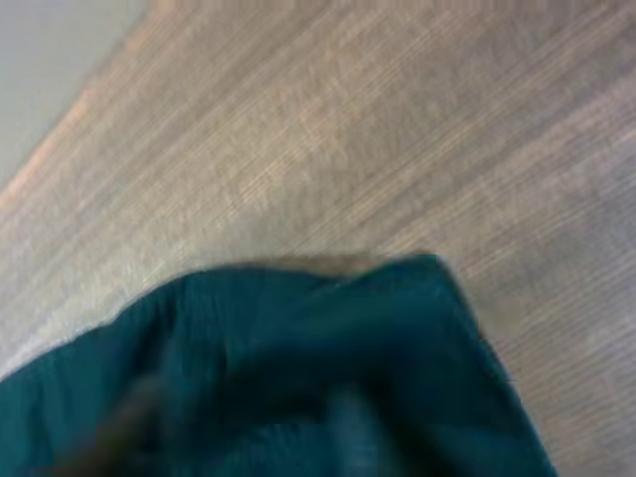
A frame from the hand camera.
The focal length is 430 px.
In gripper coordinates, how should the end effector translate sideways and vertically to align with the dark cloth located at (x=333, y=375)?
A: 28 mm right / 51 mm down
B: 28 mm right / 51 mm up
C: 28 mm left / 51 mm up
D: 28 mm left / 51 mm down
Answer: A: 28 mm right / 51 mm down
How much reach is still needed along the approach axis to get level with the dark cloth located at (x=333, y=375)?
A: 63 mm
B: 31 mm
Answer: A: 63 mm
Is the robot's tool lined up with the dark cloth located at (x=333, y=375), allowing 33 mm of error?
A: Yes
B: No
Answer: B: No
